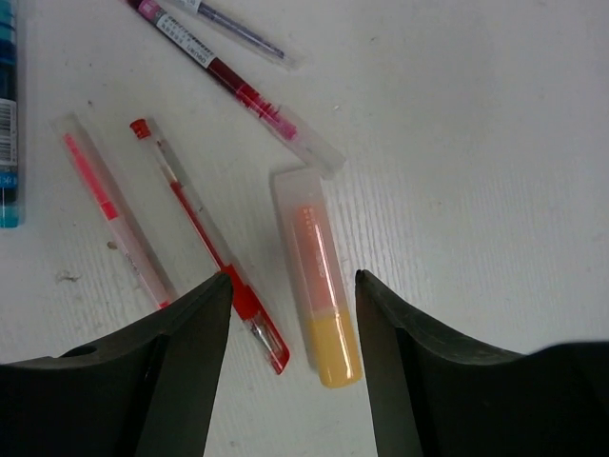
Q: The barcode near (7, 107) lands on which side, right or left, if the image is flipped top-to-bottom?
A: left
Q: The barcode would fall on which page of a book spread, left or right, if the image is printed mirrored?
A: right
